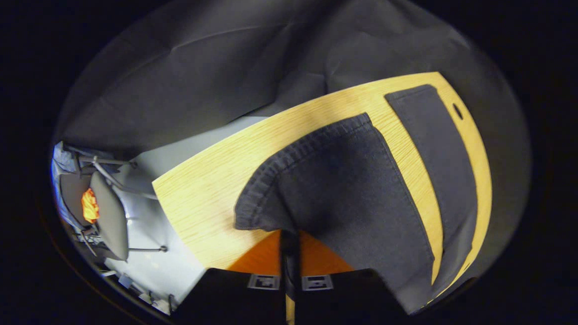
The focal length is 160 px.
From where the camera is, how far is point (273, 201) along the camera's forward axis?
5.36 inches

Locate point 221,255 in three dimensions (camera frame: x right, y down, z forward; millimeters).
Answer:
(-67, 104, 123)

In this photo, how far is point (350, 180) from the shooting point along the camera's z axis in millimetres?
147

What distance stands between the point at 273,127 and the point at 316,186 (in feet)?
0.244

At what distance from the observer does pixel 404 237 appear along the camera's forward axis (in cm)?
14.0

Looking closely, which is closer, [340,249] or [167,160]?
[340,249]

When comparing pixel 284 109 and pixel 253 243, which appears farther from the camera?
pixel 284 109

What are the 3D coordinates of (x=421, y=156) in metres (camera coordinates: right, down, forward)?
(0.186, -0.011, 0.168)

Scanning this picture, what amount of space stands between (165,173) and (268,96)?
2.306ft

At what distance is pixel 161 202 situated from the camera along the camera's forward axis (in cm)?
12.1

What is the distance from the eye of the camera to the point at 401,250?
13.6 cm

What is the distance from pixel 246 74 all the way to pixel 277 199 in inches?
21.12

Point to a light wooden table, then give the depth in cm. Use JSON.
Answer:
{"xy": [205, 192], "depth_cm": 13.0}

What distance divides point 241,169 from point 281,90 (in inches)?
28.36

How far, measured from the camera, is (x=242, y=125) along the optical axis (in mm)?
876

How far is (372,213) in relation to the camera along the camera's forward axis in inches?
5.65

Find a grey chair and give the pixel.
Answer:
(106, 213)

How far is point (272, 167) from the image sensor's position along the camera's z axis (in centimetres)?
14.1
